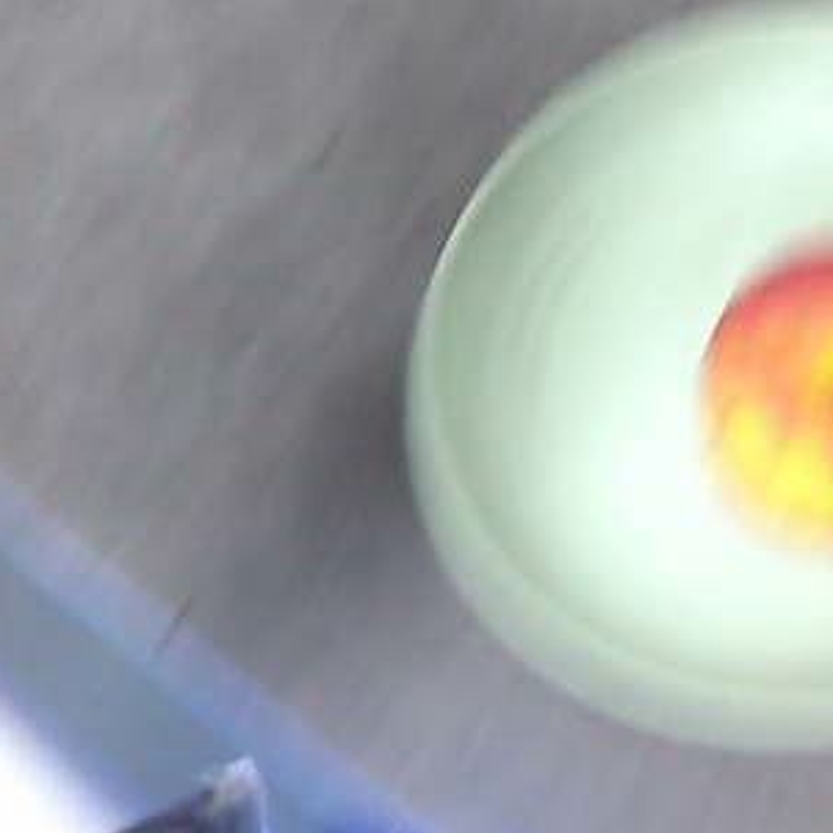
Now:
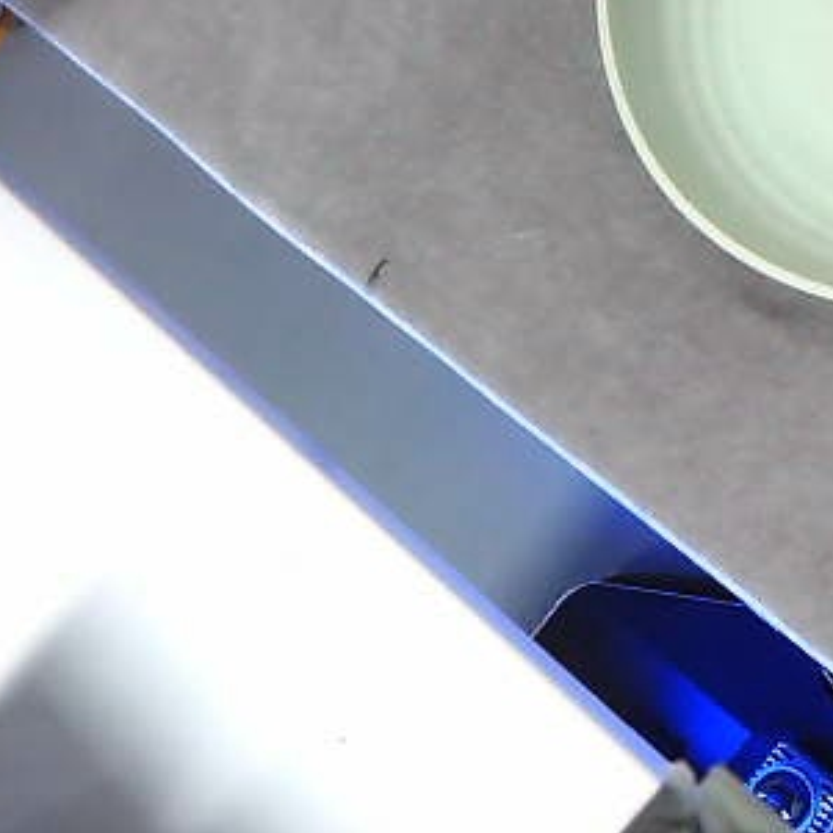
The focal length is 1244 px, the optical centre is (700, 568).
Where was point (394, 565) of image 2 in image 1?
out of view
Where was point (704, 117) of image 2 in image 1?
[527, 494]
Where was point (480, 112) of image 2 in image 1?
[293, 465]
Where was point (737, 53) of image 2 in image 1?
[562, 429]
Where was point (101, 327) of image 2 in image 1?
out of view
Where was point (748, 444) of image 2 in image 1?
out of view
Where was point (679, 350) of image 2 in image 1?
[497, 732]
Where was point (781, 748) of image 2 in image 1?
out of view
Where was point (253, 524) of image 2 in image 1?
out of view
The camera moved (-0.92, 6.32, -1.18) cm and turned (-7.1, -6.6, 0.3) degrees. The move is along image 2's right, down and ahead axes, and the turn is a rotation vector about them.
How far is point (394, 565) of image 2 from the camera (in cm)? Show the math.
In image 1: out of view, so can't triangulate
Estimated depth ≈ 37.1 cm
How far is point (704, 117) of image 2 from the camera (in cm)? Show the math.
In image 1: (527, 494)
Lens distortion: small
Without the rotation = (527, 494) rotated by (7.1, 6.6, -0.3) degrees = (669, 339)
Parallax in y = 339 - 117 = 222 px
Pixels from centre = 339 - 568 = -229 px
Depth = (focal length × move down - pixels from centre × move ahead) / parallax = (1244 × 6.32 - (-229) × (-1.18)) / 222 = (7862.08 - 270.22) / 222 = 7591.86 / 222 = 34.2 cm
